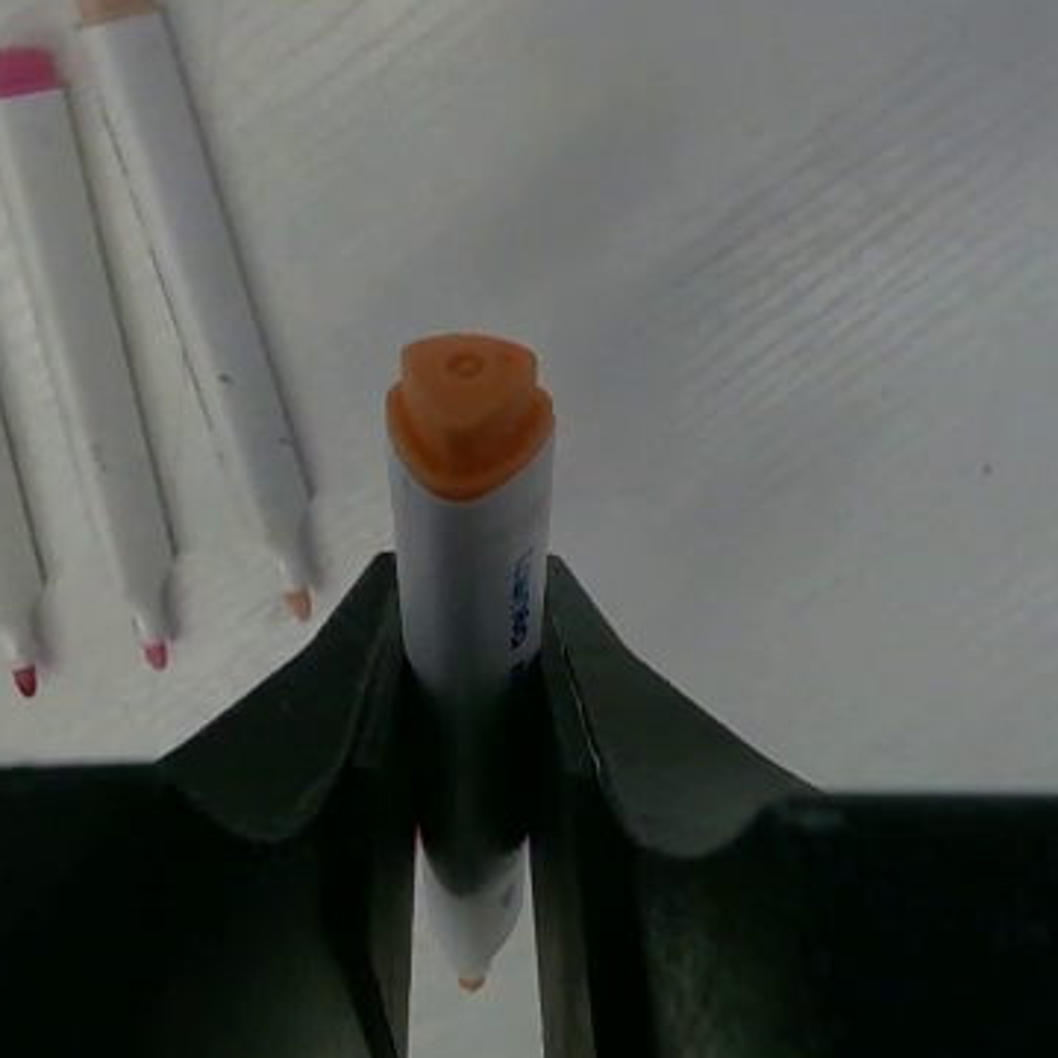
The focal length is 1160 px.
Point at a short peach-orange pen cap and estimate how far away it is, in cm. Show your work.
Pixel: (468, 409)
Endpoints: (441, 336), (495, 488)
Apparent span = √((495 − 441)² + (488 − 336)²) = 161 px
Physical span ≈ 1.4 cm
Distance = focal length × physical span ÷ apparent span = 1160 × 1.4 ÷ 161 = 10.1 cm
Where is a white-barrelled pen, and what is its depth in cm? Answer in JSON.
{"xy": [24, 101], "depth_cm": 17.9}
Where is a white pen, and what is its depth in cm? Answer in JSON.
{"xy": [121, 22], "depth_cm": 17.7}
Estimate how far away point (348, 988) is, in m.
0.061
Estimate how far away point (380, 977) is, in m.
0.080
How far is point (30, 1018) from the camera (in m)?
0.030
